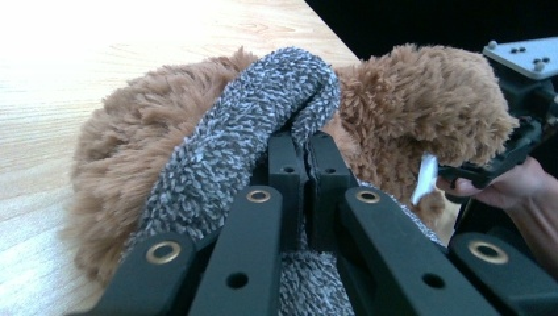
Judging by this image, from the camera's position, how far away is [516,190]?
0.278 m

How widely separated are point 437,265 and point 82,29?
0.942 feet

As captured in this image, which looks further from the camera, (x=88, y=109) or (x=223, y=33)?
(x=223, y=33)

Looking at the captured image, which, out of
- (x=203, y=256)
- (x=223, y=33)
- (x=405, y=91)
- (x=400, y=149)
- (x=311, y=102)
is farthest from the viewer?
(x=223, y=33)

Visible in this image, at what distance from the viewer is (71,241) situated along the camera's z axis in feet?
0.471

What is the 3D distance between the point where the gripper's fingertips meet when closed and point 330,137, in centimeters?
1.7

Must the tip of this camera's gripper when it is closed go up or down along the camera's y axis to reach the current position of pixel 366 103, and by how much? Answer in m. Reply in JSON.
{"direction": "up", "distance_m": 0.027}

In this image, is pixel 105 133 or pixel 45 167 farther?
pixel 45 167

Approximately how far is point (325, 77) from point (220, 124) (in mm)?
49

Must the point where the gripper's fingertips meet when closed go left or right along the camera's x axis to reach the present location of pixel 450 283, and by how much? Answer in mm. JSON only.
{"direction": "right", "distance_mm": 25}

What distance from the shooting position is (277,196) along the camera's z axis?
0.077 metres

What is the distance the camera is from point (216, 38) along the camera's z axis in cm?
33.2

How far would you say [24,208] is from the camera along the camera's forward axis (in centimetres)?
14.1

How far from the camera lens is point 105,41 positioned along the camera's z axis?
23.6 cm

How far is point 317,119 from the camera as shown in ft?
0.382

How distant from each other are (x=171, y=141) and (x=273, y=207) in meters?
0.063

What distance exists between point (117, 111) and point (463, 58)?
0.613 ft

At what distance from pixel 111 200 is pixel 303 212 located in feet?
0.231

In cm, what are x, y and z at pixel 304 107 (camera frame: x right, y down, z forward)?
(1.1, -2.1, 11.9)

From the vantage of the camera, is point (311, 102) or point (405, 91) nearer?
point (311, 102)

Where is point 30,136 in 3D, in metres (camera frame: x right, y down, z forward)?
(-0.142, -0.013, 0.162)

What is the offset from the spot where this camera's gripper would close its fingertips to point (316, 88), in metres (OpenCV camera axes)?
(0.011, -0.024, 0.012)

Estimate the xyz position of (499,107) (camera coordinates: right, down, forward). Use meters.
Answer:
(0.125, -0.029, 0.161)

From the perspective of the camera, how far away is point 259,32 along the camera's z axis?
406mm

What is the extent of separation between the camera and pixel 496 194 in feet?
0.951

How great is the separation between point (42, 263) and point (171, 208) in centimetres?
9.3

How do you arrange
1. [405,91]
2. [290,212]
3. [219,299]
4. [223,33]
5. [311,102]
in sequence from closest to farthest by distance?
[219,299]
[290,212]
[311,102]
[405,91]
[223,33]
